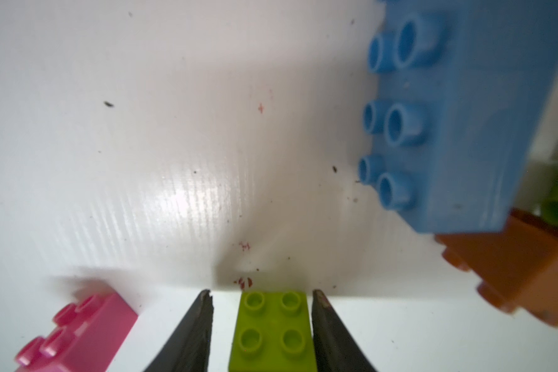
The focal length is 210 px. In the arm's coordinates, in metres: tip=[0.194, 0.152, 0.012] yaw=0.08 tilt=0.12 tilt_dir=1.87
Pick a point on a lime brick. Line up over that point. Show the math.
Lime brick: pixel (273, 333)
Going straight down, the gripper lands at: (261, 306)
Error right in the picture ≈ 0.005 m
Error up in the picture ≈ 0.007 m, ignoring height (the point only appears below the landing spot because of the viewpoint)
Picture right, in the arm's axes = (cos(yaw), sin(yaw)) = (cos(0.08), sin(0.08)) = (0.997, 0.080)
Picture up, in the arm's axes = (-sin(yaw), cos(yaw)) = (-0.080, 0.997)
Move = error right × picture right + error up × picture up = 0.005 × (0.997, 0.080) + 0.007 × (-0.080, 0.997) = (0.004, 0.007) m
Goal = tip + move = (0.194, 0.152) + (0.004, 0.007) = (0.198, 0.159) m
Distance to move = √(0.004² + 0.007²) = 0.008 m
Lined up before the move (within 0.02 m)? 0.008 < 0.02, so yes
